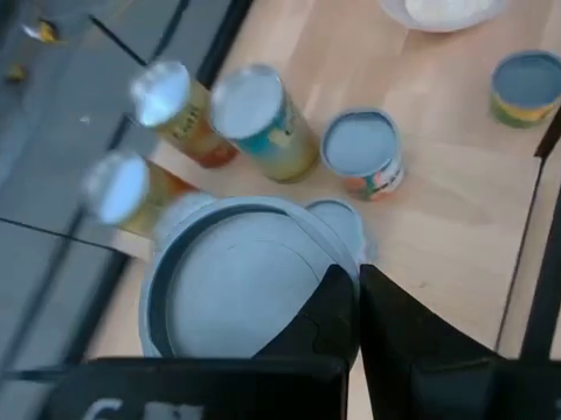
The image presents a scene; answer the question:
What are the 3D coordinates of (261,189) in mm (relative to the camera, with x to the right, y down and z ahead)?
(-19, -21, 397)

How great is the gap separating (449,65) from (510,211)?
0.642 ft

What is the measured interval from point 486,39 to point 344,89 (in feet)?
0.545

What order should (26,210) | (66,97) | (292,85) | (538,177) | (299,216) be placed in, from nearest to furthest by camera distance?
(299,216), (538,177), (292,85), (26,210), (66,97)

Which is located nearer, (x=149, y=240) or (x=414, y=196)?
(x=414, y=196)

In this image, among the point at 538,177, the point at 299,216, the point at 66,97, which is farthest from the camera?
the point at 66,97

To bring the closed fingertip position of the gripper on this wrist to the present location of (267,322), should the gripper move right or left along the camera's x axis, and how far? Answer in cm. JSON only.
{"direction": "left", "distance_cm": 2.4}

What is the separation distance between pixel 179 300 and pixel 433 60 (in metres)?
0.411

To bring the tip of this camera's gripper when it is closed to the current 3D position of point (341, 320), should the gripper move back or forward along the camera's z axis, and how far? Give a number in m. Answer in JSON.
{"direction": "back", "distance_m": 0.038}

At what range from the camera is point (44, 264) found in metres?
1.866

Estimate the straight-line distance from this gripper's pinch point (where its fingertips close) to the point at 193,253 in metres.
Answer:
0.051

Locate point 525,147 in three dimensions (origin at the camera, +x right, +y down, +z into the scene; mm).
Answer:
(239, -61, 348)

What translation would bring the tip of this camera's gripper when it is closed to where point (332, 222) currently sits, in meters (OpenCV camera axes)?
(0.021, -0.010, 0.190)

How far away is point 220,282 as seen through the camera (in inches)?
4.74

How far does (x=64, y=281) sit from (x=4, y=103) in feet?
4.426

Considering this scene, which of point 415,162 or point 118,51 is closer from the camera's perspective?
point 415,162

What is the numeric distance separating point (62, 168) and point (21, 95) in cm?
72.2

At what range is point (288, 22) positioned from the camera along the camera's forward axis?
0.521 metres

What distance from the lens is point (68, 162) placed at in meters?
2.023

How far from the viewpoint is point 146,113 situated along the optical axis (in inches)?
13.78

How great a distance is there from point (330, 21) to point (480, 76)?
0.691 ft

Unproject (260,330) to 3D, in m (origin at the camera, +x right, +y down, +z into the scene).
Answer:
(-0.006, 0.036, 0.113)

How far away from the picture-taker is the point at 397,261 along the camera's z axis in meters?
0.325

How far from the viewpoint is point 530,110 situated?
328mm

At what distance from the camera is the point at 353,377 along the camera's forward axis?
1.133 ft

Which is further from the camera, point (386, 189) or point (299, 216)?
point (386, 189)

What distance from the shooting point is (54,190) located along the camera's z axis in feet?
6.555
